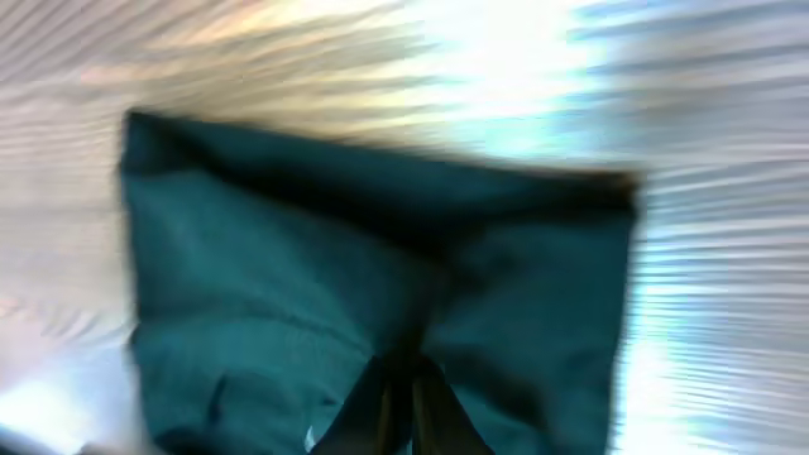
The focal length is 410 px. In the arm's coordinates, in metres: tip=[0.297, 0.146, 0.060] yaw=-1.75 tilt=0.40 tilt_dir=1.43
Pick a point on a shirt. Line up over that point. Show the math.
Shirt: at (316, 264)
Spot straight below the gripper: (470, 254)
Gap right in the picture ≈ -0.066 m
Gap up in the picture ≈ -0.020 m
Picture right, in the arm's axes = (cos(yaw), sin(yaw)) = (cos(-1.75), sin(-1.75)) = (-0.178, -0.984)
Picture up, in the arm's axes = (-sin(yaw), cos(yaw)) = (0.984, -0.178)
Move = gap right · picture right + gap up · picture up = -0.066 · (-0.178, -0.984) + (-0.020) · (0.984, -0.178) = (-0.008, 0.069) m
New position = tip + move = (0.297, 0.146) + (-0.008, 0.069) = (0.289, 0.215) m
Length of the move = √((-0.008)² + 0.069²) = 0.069 m
Lined up to begin with (within 0.02 m)? 0.069 ≥ 0.02, so no
